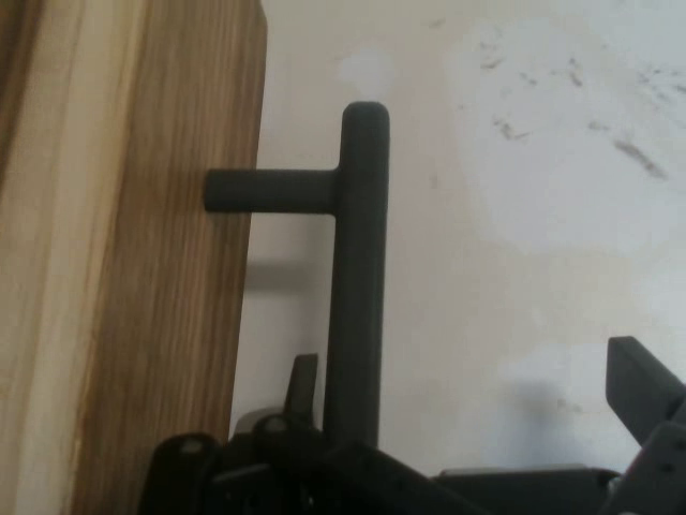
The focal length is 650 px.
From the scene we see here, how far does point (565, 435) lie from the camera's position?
0.230 m

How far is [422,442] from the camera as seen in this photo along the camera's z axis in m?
0.235

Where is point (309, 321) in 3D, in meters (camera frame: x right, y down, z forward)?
(-0.013, 0.025, 0.253)

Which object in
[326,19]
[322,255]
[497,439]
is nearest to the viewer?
[497,439]

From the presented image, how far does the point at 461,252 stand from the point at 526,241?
25mm

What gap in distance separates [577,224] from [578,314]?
35mm

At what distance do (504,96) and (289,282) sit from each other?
11.7 cm

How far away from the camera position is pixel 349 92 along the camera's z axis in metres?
0.278

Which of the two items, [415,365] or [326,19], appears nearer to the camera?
[415,365]

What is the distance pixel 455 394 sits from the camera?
0.782 ft

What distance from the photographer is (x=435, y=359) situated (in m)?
0.243

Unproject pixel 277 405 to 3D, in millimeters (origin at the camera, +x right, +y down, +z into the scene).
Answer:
(-25, 56, 245)

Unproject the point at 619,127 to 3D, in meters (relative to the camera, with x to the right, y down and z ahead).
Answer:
(0.109, -0.051, 0.258)

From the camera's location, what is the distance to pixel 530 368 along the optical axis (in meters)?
0.238

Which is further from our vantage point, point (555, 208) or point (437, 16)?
point (437, 16)

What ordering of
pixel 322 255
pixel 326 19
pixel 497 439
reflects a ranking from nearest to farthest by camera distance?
pixel 497 439
pixel 322 255
pixel 326 19

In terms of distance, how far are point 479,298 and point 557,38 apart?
4.58 inches

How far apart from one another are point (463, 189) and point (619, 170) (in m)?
0.059

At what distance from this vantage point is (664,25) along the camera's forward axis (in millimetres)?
268

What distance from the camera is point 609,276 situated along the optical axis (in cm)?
24.3

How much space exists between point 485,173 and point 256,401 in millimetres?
127

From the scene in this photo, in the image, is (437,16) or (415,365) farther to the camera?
(437,16)

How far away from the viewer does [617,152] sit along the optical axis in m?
0.256
